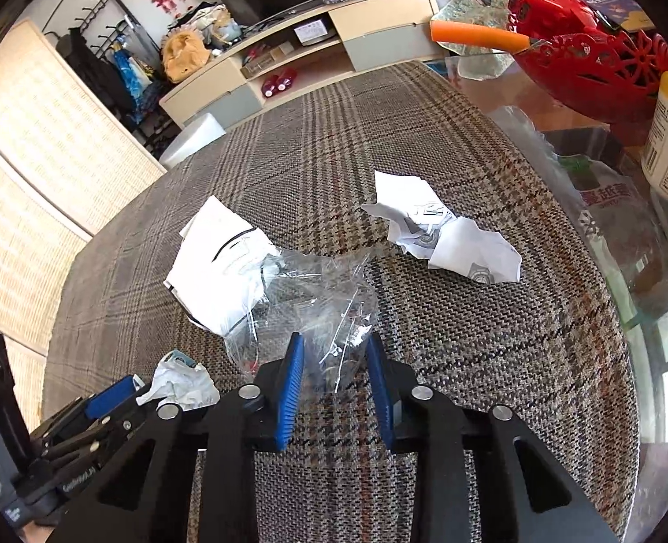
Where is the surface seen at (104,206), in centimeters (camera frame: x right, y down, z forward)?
(-83.5, -23.9, 70.1)

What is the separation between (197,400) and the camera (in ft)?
0.424

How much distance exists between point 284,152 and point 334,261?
0.512ft

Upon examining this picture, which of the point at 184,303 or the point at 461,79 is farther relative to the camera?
the point at 461,79

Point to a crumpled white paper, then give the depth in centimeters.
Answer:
[448,237], 12.3 centimeters

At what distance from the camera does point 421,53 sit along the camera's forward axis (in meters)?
0.925

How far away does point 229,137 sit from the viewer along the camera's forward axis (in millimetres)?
336

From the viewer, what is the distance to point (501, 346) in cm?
10.2

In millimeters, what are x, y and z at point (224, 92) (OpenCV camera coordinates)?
(-562, -921, 1085)

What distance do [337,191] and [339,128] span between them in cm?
8.9

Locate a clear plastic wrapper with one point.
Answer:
[316,299]

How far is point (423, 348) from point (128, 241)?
1.374ft

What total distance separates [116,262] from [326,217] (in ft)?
1.161

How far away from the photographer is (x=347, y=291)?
13.0 centimetres

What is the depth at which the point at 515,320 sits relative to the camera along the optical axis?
0.104 m

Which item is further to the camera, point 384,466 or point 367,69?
point 367,69

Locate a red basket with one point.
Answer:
[598,70]

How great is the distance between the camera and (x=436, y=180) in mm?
159

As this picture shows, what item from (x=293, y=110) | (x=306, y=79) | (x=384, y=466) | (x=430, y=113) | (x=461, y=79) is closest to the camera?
(x=384, y=466)

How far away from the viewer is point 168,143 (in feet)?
4.991

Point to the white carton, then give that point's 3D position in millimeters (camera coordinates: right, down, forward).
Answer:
(223,273), at (-56, 1, 131)
